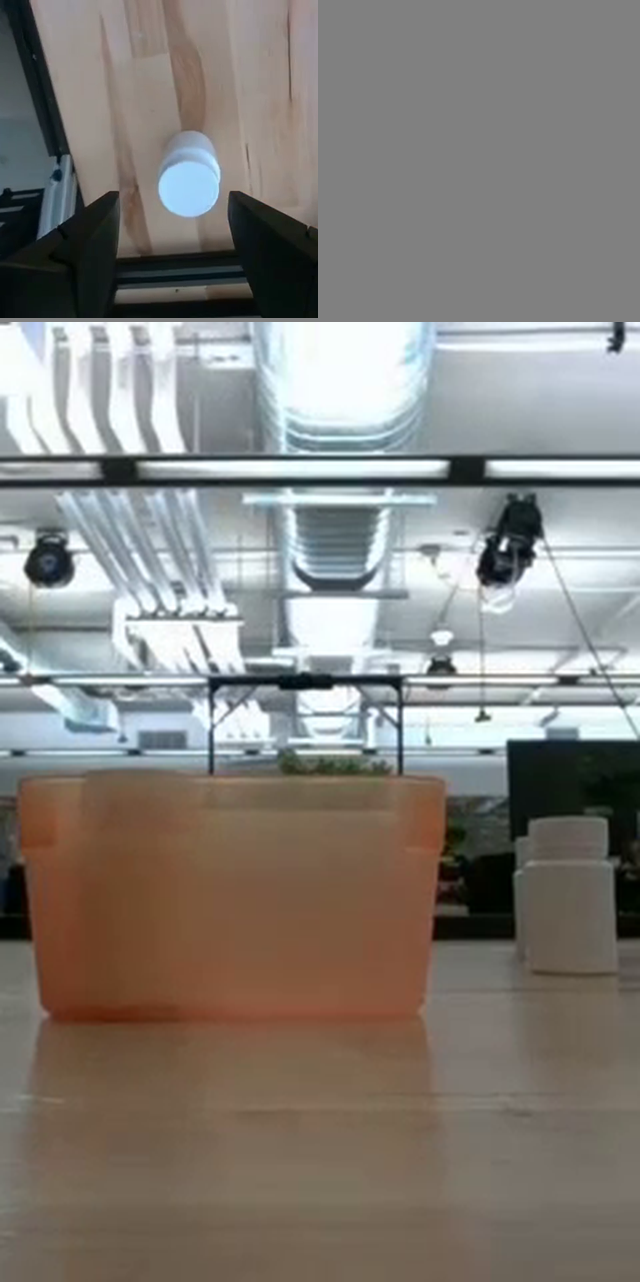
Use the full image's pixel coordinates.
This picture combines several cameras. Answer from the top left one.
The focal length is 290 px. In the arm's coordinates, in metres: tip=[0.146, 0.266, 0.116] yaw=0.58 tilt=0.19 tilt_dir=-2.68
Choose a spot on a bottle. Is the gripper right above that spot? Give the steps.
Bottle: pixel (189, 173)
Going straight down, the gripper lands at: (190, 155)
Offset right in the picture ≈ 0.000 m
Offset up in the picture ≈ -0.008 m
Picture right, in the arm's axes = (cos(yaw), sin(yaw)) = (cos(0.58), sin(0.58)) = (0.836, 0.548)
Picture up, in the arm's axes = (-sin(yaw), cos(yaw)) = (-0.548, 0.836)
Move = offset right × picture right + offset up × picture up = 0.000 × (0.836, 0.548) + (-0.008) × (-0.548, 0.836) = (0.004, -0.007) m
Goal = tip + move = (0.146, 0.266) + (0.004, -0.007) = (0.150, 0.259) m
Distance to move = √(0.004² + (-0.007)²) = 0.008 m
Lined up (within 0.02 m)? 0.008 < 0.02, so yes
